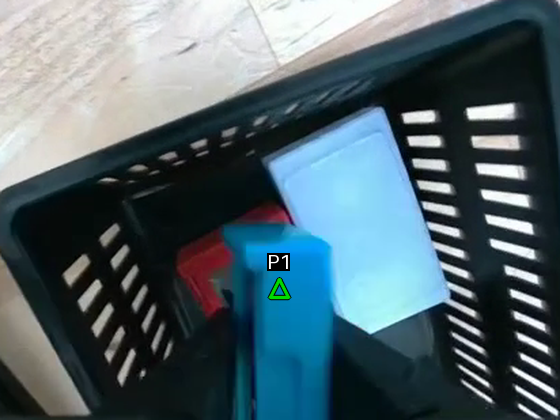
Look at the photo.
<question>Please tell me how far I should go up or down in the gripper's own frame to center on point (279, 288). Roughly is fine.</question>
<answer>up 2 centimetres</answer>
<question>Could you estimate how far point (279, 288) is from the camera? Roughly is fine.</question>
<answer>approximately 8 centimetres</answer>
